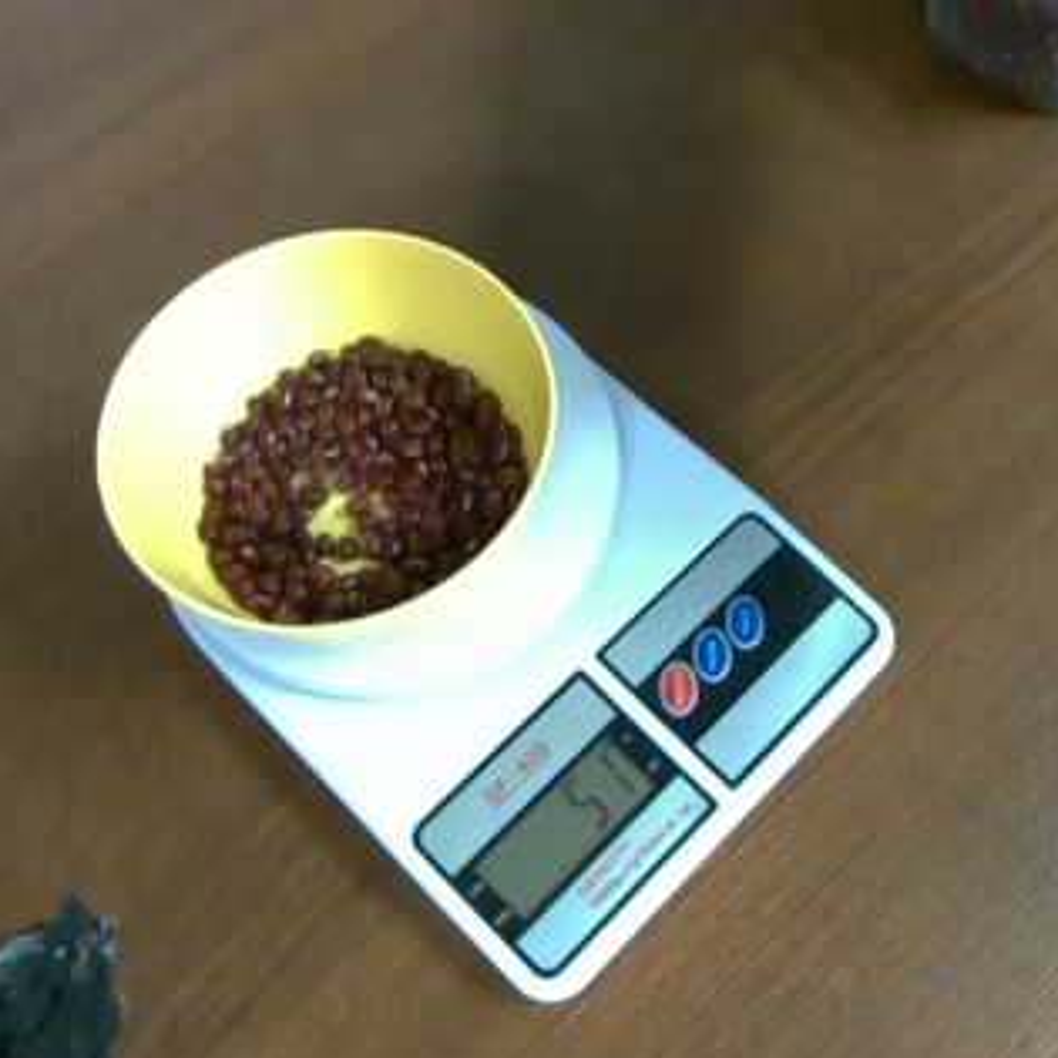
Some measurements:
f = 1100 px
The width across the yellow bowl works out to 0.119 m.
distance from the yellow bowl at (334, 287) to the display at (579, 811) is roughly 0.167 m
